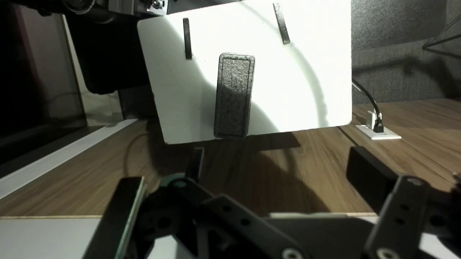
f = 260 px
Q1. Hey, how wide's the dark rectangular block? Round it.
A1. Approx. 5cm.

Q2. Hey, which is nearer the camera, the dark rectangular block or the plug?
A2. The dark rectangular block.

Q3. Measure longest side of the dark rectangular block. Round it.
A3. Approx. 12cm.

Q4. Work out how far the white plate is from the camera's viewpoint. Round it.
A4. Approx. 39cm.

